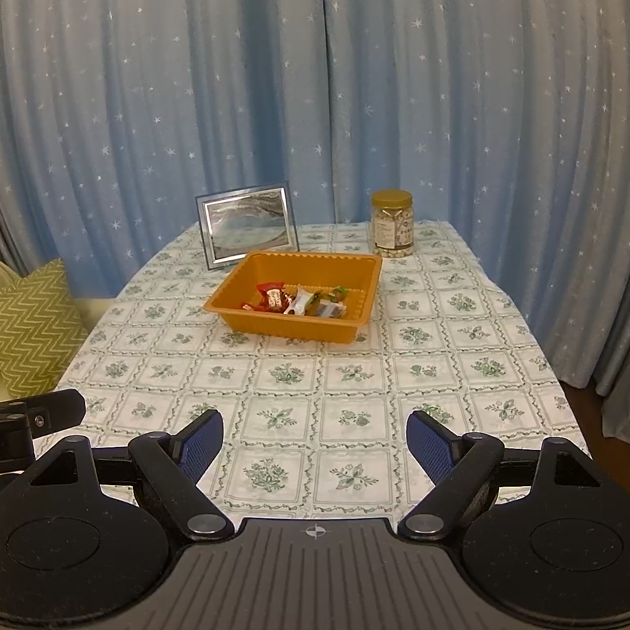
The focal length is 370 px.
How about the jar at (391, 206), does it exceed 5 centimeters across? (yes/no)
yes

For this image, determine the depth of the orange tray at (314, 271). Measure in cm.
Maybe 71.9 centimeters.

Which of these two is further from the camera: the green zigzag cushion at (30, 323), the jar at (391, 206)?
The green zigzag cushion, by depth.

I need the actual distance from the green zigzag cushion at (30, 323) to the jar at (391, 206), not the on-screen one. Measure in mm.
I'd say 1117 millimeters.

